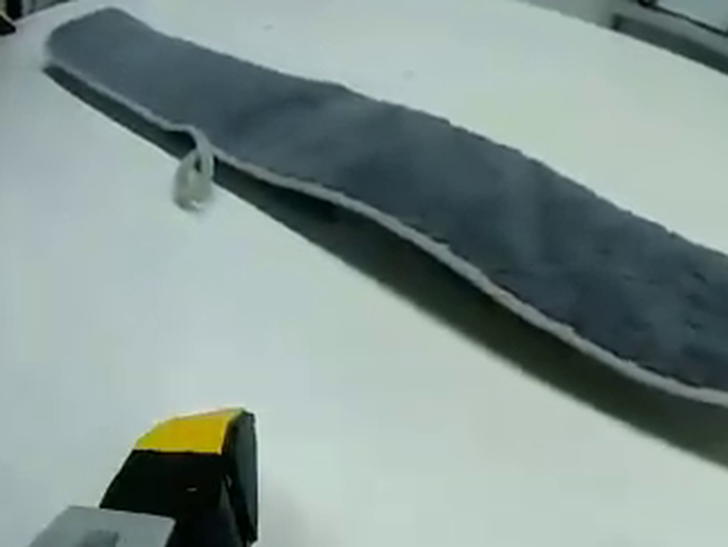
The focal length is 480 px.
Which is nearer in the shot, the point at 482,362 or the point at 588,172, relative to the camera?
the point at 482,362

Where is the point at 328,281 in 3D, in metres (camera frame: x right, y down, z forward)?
(-0.016, 0.004, 0.220)

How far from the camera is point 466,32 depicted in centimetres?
56.5

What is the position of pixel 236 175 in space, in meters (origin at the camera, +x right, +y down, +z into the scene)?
(-0.080, -0.056, 0.281)

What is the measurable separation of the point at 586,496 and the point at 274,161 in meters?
0.216

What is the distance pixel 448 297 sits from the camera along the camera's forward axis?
0.216m

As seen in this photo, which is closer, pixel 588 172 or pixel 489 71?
pixel 588 172

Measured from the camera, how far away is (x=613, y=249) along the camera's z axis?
19.9cm

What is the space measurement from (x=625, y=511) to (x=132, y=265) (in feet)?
0.770

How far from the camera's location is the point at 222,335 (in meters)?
0.195

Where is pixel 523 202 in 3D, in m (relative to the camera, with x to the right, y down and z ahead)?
(0.079, -0.035, 0.227)

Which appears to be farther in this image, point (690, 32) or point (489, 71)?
point (690, 32)

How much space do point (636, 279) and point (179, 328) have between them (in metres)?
0.198

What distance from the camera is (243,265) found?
225 millimetres

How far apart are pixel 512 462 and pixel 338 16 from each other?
58.2 centimetres

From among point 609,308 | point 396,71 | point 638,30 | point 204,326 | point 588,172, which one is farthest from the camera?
point 638,30

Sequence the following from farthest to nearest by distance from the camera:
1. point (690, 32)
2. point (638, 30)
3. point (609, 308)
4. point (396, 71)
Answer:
point (638, 30) → point (690, 32) → point (396, 71) → point (609, 308)

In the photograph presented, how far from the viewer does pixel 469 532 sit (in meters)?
0.137

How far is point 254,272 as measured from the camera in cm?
22.3

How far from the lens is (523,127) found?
35.4 cm

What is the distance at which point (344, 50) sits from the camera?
460 millimetres

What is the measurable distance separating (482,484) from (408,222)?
113mm

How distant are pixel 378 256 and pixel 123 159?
191 mm
